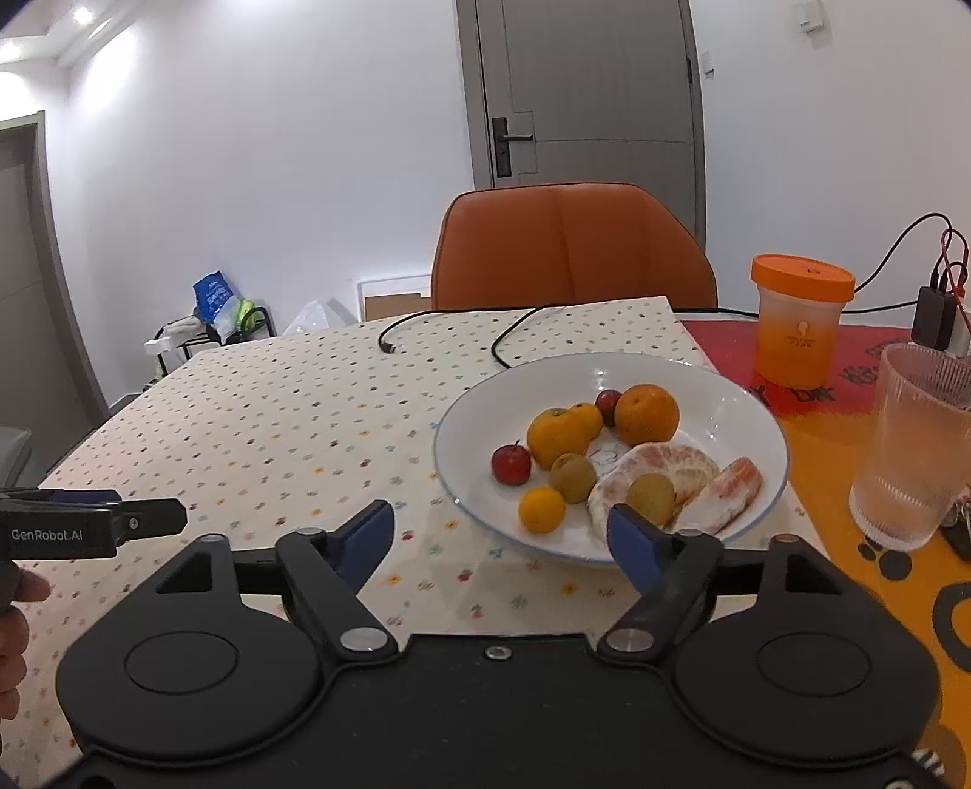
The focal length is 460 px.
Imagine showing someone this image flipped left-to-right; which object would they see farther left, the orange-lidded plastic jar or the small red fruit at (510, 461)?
the orange-lidded plastic jar
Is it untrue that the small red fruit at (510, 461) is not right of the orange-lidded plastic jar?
no
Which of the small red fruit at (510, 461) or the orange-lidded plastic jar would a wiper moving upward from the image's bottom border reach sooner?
the small red fruit
